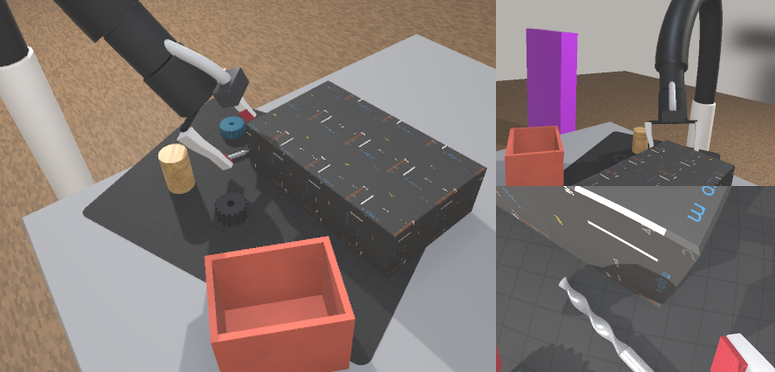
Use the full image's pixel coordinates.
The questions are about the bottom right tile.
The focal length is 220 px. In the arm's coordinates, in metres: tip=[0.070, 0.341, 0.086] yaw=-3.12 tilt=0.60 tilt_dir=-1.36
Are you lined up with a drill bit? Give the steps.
Drill bit: pixel (623, 349)
Where the gripper would land, going straight down: (612, 354)
Gap right in the picture ~ 0.004 m
Gap up in the picture ~ 0.002 m
Picture right, in the arm's axes = (cos(yaw), sin(yaw)) = (cos(-3.12), sin(-3.12)) = (-1.000, -0.022)
Picture up, in the arm's axes = (-sin(yaw), cos(yaw)) = (0.022, -1.000)
Move = gap right * picture right + gap up * picture up = 0.004 * (-1.000, -0.022) + 0.002 * (0.022, -1.000) = (-0.004, -0.002) m
Goal = tip + move = (0.070, 0.341) + (-0.004, -0.002) = (0.066, 0.339) m
Distance to move = sqrt((-0.004)**2 + (-0.002)**2) = 0.004 m
Lined up (within 0.02 m)? 0.004 < 0.02, so yes
